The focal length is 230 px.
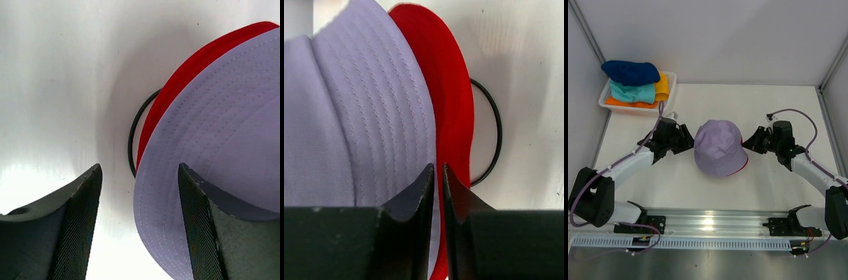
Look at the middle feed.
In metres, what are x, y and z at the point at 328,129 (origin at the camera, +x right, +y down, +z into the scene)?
(-0.053, -0.006, 0.131)

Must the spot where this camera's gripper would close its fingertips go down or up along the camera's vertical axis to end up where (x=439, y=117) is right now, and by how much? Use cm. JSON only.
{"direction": "up", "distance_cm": 3.4}

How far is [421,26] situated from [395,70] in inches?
1.86

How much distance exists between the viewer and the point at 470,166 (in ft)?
0.905

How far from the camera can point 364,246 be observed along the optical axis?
0.109 feet

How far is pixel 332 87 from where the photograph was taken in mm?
135

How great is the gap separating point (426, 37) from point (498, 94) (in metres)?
0.116

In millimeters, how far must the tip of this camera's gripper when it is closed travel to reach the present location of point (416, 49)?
84

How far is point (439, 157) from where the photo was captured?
15.6 centimetres

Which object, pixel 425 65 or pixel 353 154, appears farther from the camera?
pixel 425 65

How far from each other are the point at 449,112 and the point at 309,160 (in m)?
0.091

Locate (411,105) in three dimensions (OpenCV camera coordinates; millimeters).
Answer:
(-7, -21, 140)

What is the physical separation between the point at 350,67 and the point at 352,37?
0.020 meters

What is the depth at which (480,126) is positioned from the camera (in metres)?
0.262

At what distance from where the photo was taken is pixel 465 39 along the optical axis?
27.0cm

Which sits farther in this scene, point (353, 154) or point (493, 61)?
point (493, 61)

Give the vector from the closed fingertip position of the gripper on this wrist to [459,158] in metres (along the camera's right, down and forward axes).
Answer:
(0.015, -0.005, 0.009)

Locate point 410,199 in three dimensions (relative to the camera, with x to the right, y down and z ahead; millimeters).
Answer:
(-5, 23, 89)

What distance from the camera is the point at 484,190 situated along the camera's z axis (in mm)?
264

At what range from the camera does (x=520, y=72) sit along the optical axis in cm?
22.1

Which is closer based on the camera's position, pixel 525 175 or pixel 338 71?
pixel 338 71

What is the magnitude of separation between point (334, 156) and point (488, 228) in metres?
0.112

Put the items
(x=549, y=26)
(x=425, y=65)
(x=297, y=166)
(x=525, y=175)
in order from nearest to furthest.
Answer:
(x=297, y=166) → (x=425, y=65) → (x=549, y=26) → (x=525, y=175)

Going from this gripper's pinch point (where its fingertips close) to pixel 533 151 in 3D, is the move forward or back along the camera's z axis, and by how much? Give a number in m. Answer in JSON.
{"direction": "forward", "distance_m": 0.067}

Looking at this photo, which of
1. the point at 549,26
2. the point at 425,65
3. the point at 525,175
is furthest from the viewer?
the point at 525,175

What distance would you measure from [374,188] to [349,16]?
0.108 metres

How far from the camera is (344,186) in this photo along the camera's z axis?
0.131 metres
